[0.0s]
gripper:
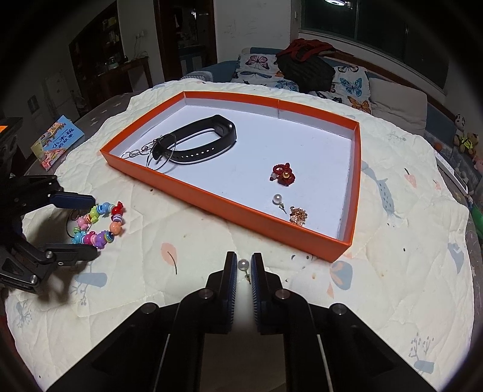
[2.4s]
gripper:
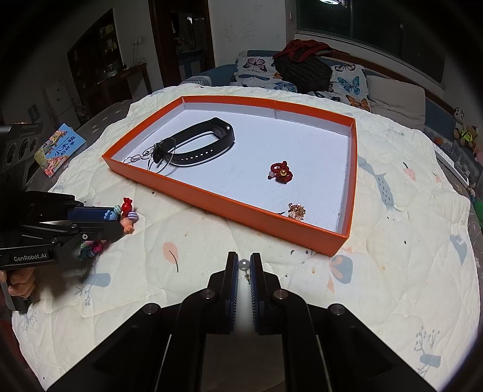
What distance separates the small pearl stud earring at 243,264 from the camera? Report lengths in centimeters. 12.5
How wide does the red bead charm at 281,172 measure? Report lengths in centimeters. 2.2
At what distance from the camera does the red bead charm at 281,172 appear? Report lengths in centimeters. 16.3
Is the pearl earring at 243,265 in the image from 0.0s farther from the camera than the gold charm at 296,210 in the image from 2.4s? No.
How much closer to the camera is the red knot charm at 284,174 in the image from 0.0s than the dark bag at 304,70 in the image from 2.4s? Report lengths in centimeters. 94.7
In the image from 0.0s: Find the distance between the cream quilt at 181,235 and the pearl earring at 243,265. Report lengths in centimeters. 5.5
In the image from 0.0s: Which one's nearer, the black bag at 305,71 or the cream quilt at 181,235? cream quilt
